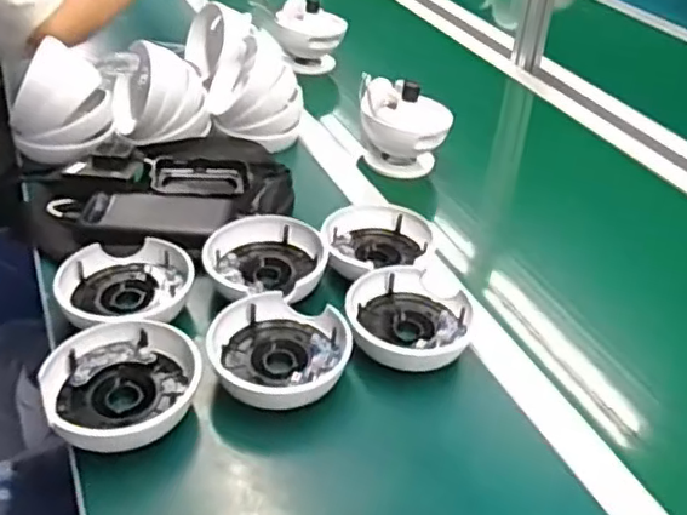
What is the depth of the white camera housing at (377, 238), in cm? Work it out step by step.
Edge pixels: (322, 239), (434, 239)
Actual size ≈ 12.0 cm
Size in pixels = 434 − 322 = 112 px
Focal length ≈ 740 px
Distance = focal length × actual size ÷ size in pixels = 740 × 12.0 ÷ 112 = 79.3 cm
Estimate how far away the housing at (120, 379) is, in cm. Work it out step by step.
Edge pixels: (37, 374), (203, 374)
Actual size ≈ 13.1 cm
Size in pixels = 203 − 37 = 166 px
Distance = focal length × actual size ÷ size in pixels = 740 × 13.1 ÷ 166 = 58.4 cm
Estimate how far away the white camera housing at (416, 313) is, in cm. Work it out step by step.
Edge pixels: (345, 317), (473, 317)
Actual size ≈ 12.0 cm
Size in pixels = 473 − 345 = 128 px
Distance = focal length × actual size ÷ size in pixels = 740 × 12.0 ÷ 128 = 69.4 cm
